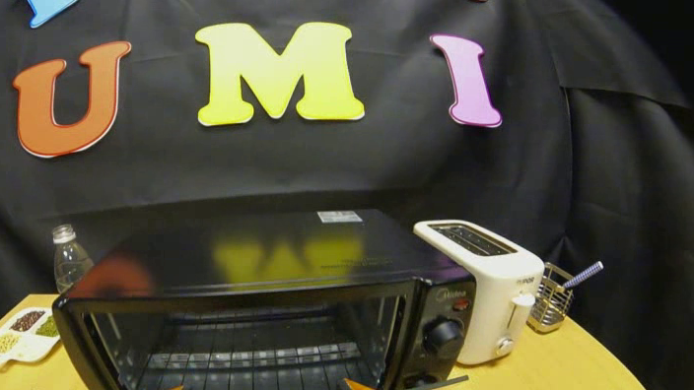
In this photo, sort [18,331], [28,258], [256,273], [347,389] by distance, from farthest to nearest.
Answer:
[28,258] → [18,331] → [256,273] → [347,389]

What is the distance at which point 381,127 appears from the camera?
644 mm

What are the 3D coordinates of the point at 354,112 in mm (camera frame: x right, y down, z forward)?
(23, -194, 636)

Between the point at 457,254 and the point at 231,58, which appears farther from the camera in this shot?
the point at 231,58

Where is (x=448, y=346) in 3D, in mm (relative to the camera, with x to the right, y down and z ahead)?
(84, 122, 206)

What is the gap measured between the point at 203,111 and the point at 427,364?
57.9 cm

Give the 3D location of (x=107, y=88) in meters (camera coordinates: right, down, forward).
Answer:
(-0.444, -0.284, 0.470)

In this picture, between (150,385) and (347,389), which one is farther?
(150,385)

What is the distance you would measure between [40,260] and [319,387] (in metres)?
0.66

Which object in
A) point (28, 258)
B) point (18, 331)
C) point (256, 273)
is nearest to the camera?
point (256, 273)

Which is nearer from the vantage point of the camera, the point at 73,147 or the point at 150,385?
the point at 150,385

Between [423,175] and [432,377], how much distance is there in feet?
1.66

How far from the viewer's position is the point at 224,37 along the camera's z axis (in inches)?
21.41

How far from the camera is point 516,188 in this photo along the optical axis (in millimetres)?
758

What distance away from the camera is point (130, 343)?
0.20m

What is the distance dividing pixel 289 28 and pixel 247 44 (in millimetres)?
102

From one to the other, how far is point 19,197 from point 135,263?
548mm

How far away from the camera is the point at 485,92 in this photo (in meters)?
0.70

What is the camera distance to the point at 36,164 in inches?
16.38

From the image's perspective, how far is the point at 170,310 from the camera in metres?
0.16

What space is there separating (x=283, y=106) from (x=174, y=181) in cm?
26.5

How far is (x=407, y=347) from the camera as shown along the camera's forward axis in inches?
8.43

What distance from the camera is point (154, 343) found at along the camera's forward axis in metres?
0.25
